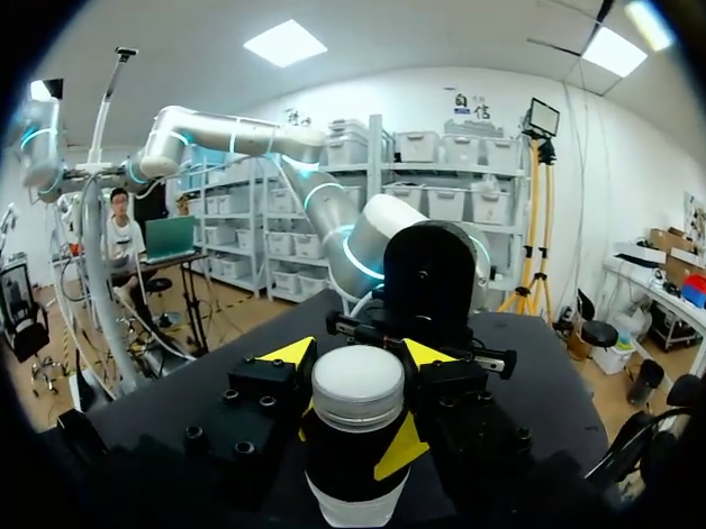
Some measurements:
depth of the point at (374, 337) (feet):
0.5
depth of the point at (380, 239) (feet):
1.0
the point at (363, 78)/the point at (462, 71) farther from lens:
point at (363, 78)
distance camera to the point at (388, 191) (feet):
5.5
